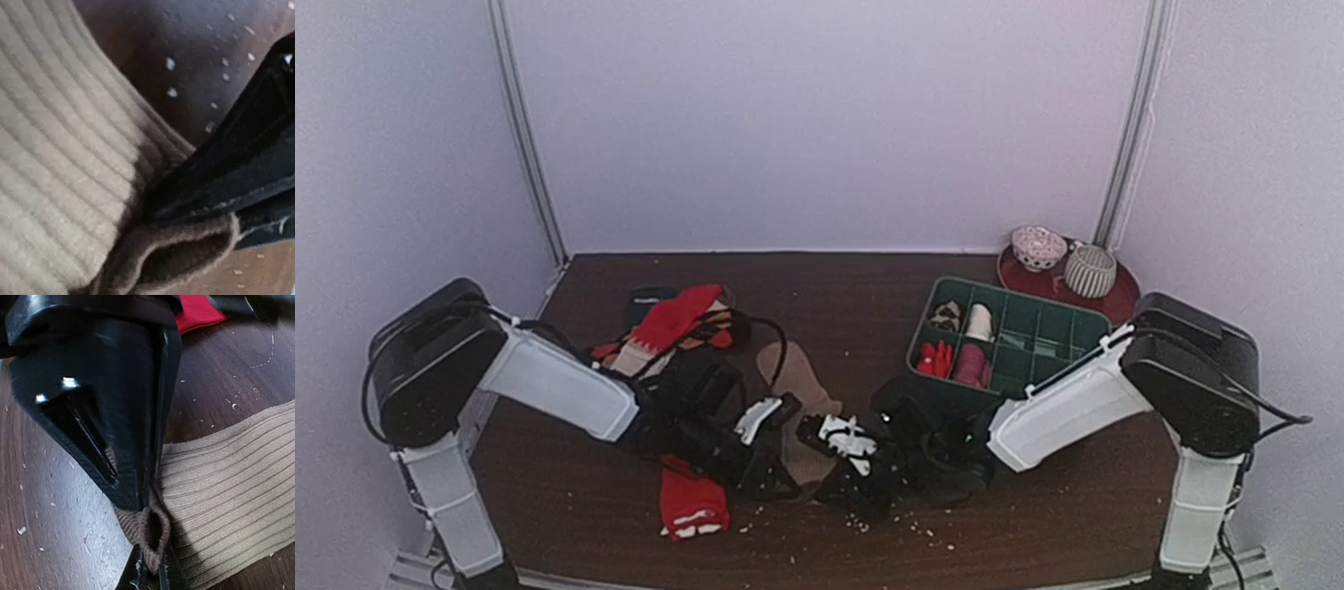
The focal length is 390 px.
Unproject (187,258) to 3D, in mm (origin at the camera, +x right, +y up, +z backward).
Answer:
(11, -30, -102)

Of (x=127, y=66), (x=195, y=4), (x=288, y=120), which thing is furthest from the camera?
(x=195, y=4)

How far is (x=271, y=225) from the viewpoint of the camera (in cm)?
9.8

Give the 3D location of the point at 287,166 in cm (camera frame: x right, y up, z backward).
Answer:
(3.4, -0.5, -8.9)

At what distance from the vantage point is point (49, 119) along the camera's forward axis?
9.4 centimetres

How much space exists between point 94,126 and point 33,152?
0.065ft

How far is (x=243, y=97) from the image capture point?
123mm

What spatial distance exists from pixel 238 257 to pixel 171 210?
0.078m

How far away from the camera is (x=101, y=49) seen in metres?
0.110

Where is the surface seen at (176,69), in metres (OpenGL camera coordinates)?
(0.011, 0.027, -0.136)

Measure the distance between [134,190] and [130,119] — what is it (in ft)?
0.069

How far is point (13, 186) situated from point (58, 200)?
0.013 meters

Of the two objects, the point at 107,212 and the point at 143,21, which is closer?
the point at 107,212

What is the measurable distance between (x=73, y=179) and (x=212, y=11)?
0.318 ft

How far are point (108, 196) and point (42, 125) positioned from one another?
0.087 ft

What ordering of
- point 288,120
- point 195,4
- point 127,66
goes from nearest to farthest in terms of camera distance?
point 288,120 < point 127,66 < point 195,4

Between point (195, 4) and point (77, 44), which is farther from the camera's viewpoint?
point (195, 4)

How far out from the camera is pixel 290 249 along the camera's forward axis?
0.690 feet

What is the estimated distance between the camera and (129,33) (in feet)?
0.390

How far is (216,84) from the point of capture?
0.503 feet

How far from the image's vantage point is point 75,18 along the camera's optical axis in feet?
0.333

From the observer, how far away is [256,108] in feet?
0.400

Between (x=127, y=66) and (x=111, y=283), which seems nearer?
(x=111, y=283)
